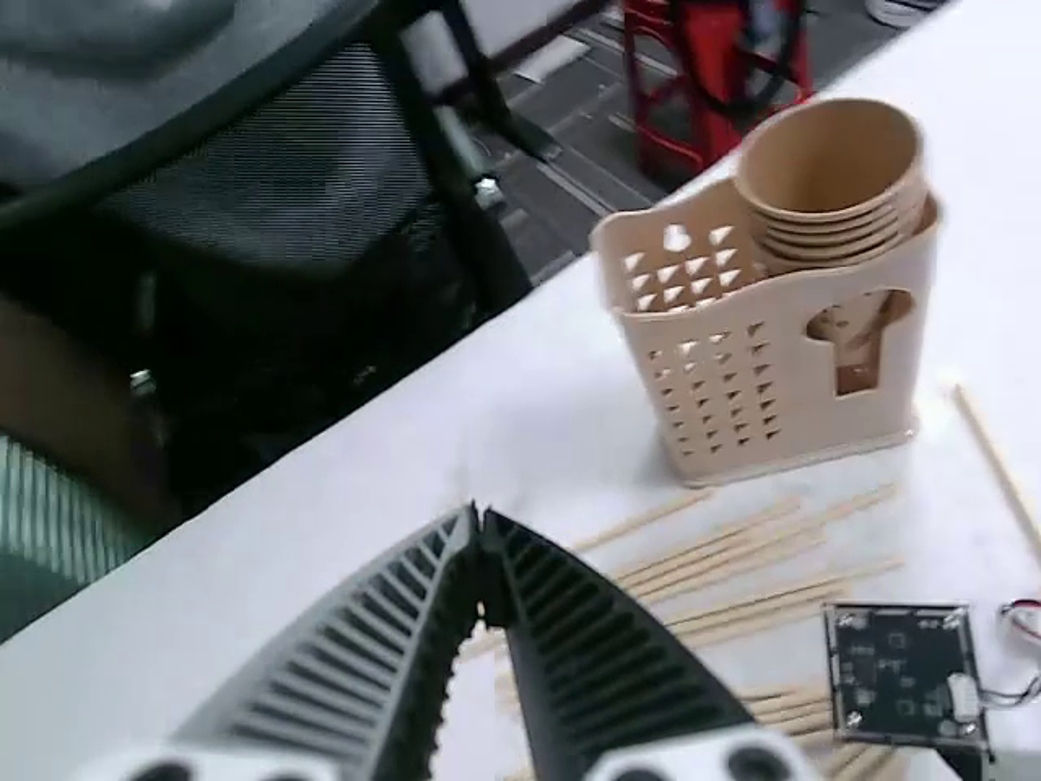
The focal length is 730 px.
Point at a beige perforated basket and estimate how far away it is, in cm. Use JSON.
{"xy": [750, 397], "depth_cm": 37.8}
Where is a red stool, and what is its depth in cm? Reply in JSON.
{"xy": [709, 44], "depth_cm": 143.6}
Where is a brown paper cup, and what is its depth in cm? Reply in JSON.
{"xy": [825, 161], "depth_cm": 34.5}
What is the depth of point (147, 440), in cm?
123.6
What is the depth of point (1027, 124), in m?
0.52
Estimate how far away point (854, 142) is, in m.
0.33
